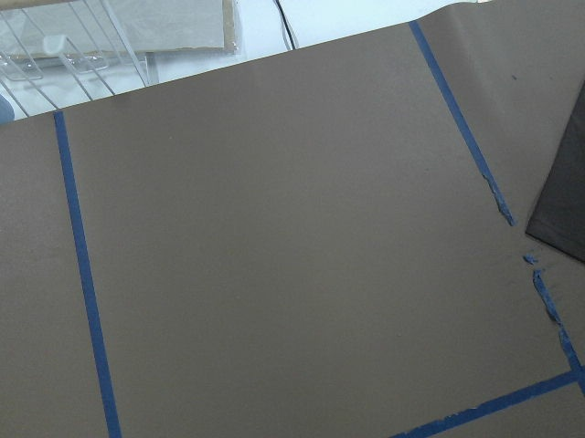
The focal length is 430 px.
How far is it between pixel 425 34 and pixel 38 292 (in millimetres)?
483

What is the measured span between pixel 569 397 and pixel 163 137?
17.92 inches

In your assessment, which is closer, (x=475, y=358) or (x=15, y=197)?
(x=475, y=358)

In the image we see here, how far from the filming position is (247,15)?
60.7 cm

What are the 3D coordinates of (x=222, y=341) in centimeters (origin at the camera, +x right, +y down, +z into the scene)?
(-6.3, 10.8, 38.3)

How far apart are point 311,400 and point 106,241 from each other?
241mm

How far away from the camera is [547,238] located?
1.361ft

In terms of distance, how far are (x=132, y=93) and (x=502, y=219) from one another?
1.323 ft

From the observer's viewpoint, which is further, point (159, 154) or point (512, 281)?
point (159, 154)

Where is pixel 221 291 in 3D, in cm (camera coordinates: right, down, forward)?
(-6.6, 6.5, 39.6)

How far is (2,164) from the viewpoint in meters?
0.427

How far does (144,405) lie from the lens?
366mm

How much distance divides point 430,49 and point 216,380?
0.413 m

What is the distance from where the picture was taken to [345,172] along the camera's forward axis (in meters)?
0.432

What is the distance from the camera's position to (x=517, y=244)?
0.414 m

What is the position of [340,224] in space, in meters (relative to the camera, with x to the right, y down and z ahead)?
(0.047, 0.002, 0.416)

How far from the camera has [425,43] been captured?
18.81 inches

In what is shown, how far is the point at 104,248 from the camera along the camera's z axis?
405 mm

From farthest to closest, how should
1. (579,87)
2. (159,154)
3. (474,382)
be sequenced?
(579,87) > (159,154) > (474,382)

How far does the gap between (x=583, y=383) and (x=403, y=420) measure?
0.547 ft

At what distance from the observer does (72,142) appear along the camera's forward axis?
0.436 meters

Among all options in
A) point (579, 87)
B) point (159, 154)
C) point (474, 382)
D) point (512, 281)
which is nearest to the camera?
point (474, 382)

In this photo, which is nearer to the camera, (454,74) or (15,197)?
(15,197)
